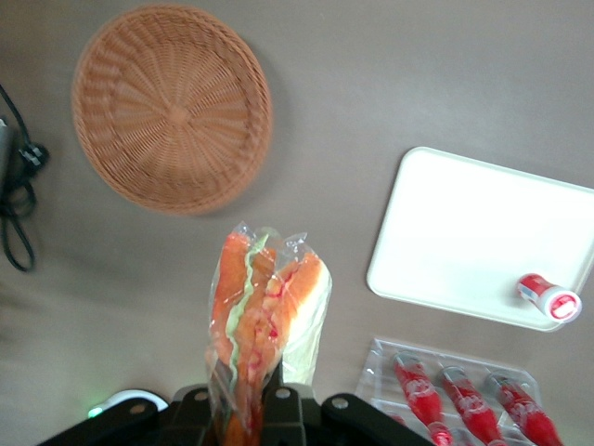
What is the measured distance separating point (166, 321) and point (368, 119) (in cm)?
50.5

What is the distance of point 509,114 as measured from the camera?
576 millimetres

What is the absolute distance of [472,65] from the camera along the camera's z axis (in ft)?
1.831

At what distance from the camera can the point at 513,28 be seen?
1.790 feet

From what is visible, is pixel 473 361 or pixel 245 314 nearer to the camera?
pixel 245 314

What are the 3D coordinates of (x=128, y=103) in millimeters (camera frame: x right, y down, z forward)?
(-265, -192, 554)

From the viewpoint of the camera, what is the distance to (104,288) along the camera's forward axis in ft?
2.121

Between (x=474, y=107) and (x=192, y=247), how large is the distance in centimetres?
52.2

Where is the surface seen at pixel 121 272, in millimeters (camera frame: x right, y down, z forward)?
(-318, 80, 639)

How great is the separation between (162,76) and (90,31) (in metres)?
0.131

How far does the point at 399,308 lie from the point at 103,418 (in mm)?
611

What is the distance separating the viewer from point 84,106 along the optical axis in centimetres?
52.8

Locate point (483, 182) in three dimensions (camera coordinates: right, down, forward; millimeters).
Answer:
(307, -75, 600)

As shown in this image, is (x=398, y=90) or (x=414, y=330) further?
(x=414, y=330)

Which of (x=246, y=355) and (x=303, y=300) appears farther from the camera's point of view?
(x=303, y=300)

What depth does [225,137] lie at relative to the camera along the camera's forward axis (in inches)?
22.33

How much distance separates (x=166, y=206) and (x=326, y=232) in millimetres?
264

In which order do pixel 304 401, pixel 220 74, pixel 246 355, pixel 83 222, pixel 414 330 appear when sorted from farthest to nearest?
pixel 414 330 > pixel 83 222 > pixel 220 74 > pixel 246 355 > pixel 304 401

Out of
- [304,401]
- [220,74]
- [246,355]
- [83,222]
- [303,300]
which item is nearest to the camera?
[304,401]

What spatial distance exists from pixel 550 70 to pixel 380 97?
269 mm

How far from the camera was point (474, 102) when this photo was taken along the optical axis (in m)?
0.571

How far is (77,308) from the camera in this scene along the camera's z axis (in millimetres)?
657

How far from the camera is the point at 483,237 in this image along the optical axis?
0.623 m
